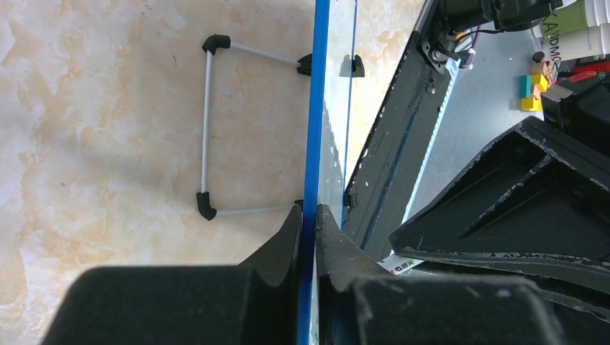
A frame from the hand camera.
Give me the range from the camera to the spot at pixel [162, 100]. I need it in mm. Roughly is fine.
243
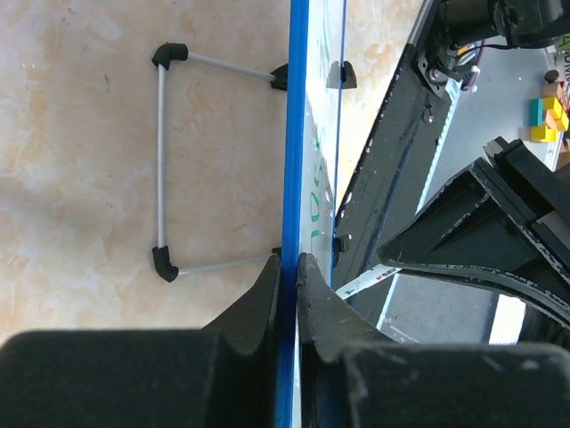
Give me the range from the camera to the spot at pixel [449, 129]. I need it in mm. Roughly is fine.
516
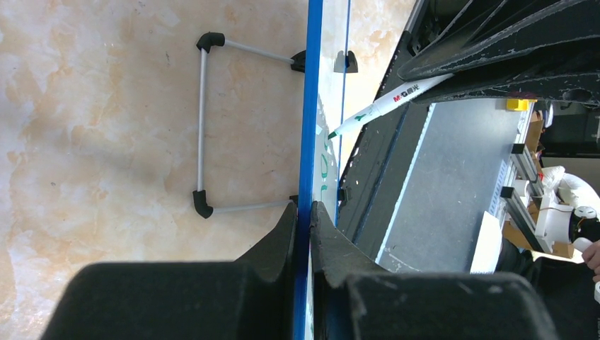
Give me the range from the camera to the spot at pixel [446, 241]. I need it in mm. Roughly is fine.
566
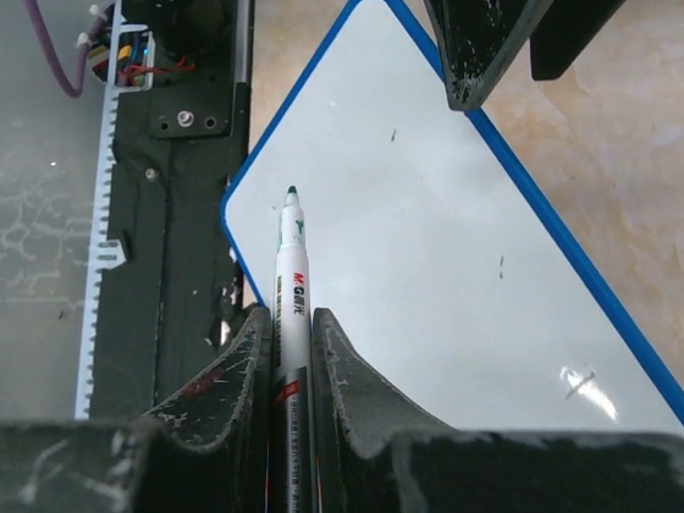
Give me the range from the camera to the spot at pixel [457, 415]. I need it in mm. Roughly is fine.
280
